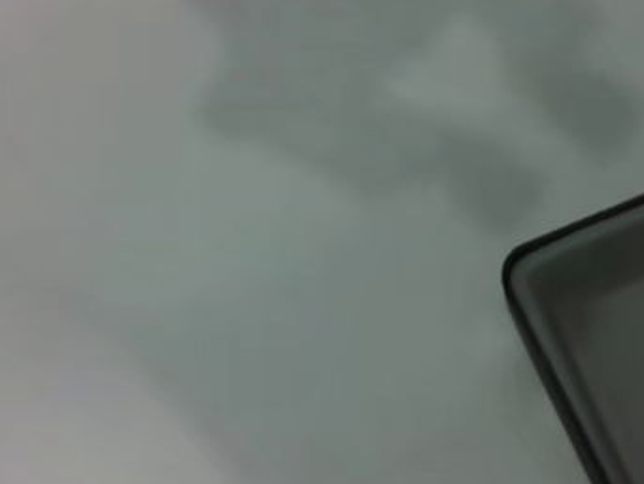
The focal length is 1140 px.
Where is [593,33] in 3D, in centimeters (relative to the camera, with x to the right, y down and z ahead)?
(5.8, -4.5, 24.4)

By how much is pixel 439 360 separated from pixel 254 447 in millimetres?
40

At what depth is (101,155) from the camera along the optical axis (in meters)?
0.26

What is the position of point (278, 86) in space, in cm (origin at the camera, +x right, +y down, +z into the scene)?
(-0.9, -3.4, 25.5)

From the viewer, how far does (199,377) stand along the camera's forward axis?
23.5 centimetres

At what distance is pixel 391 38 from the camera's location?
0.834 ft

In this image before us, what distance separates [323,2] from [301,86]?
0.02 metres

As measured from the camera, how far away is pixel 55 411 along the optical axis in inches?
9.39

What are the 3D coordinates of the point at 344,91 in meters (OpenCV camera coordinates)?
(0.005, -0.033, 0.251)

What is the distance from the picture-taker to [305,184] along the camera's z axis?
0.803 ft

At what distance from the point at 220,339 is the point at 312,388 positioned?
0.074 ft

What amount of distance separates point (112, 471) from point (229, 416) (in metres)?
0.03

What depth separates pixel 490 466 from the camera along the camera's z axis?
21.5 cm

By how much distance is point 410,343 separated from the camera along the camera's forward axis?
0.747 ft

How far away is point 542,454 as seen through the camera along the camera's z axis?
21.4cm

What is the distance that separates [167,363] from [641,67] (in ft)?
0.38

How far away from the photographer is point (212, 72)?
0.855ft

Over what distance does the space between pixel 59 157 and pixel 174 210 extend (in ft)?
0.10
